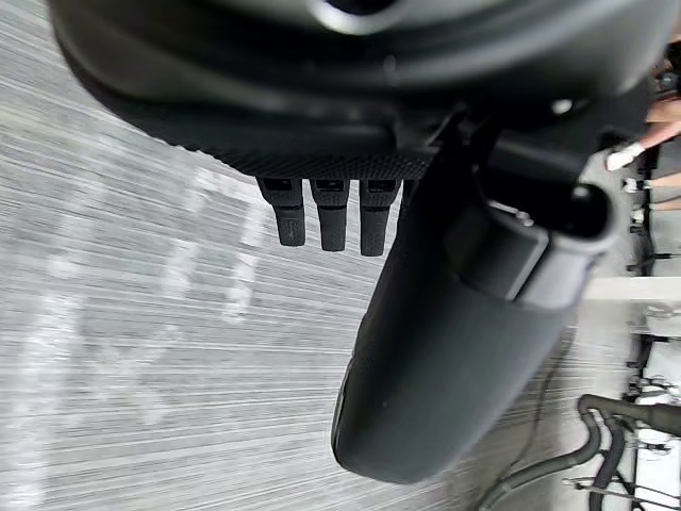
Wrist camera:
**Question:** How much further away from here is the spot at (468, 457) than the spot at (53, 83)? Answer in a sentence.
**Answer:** The camera's distance to the spot at (468, 457) is greater than its distance to the spot at (53, 83) by 66.8 centimeters.

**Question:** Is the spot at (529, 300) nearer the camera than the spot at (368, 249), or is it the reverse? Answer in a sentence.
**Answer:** Between the spot at (529, 300) and the spot at (368, 249), the one closer to the camera is the spot at (529, 300).

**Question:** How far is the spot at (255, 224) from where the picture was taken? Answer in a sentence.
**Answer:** The spot at (255, 224) is at a depth of 67.8 centimeters.

